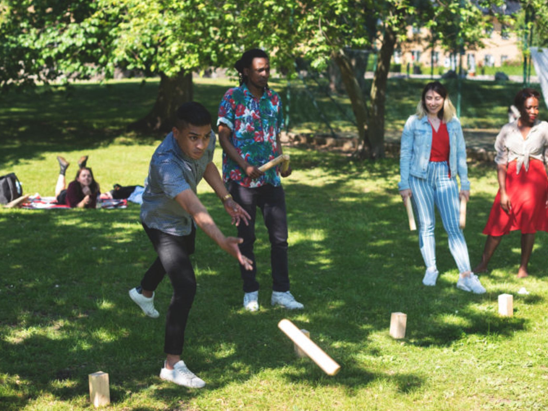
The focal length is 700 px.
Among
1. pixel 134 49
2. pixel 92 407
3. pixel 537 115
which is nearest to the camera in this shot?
pixel 92 407

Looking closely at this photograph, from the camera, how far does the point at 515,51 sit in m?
43.8

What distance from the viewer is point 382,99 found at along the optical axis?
15.2m

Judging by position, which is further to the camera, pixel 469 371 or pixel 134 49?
pixel 134 49

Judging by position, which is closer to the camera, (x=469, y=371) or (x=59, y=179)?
(x=469, y=371)

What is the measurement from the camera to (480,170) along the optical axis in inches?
558

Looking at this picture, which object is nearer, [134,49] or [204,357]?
[204,357]

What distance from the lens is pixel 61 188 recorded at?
1096cm

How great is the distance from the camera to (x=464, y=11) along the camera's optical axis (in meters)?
12.1

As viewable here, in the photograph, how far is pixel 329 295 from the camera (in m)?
6.45

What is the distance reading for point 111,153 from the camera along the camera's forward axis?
17.0m

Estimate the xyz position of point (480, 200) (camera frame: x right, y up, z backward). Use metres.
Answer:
(3.33, 0.08, -11.21)

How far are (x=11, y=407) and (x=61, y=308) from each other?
184cm

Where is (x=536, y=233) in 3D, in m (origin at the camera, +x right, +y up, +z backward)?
(3.38, -0.36, -8.97)

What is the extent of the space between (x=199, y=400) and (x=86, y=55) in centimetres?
1476

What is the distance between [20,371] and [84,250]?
126 inches

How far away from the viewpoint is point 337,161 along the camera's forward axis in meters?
15.7

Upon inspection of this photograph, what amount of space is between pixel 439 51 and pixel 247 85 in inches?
1743

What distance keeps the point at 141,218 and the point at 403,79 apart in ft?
97.1

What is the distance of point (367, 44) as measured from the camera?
12298 millimetres

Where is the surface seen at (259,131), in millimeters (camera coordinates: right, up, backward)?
(-122, 626, -5891)

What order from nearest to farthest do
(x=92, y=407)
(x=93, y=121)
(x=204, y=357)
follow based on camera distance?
(x=92, y=407)
(x=204, y=357)
(x=93, y=121)

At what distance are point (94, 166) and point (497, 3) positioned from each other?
8.60 metres
